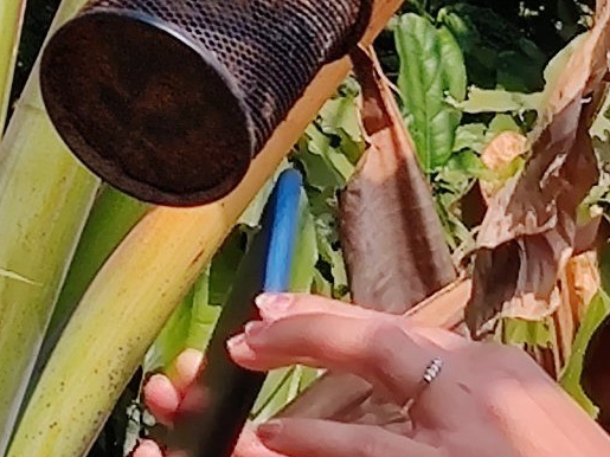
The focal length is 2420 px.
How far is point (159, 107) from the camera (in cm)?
80.4
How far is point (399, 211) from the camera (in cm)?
114.1
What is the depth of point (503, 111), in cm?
171.8
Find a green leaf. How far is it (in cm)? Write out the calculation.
Location: (430, 85)
Opposite edges: (422, 17), (438, 167)
Apparent size = sqrt((438 - 422)^2 + (167 - 17)^2) = 151 px
True size ≈ 9.9 cm
Distance = focal length * true size / apparent size = 2420 * 9.9 / 151 = 158.7 cm
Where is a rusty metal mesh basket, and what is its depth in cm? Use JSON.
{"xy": [207, 44], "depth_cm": 77.3}
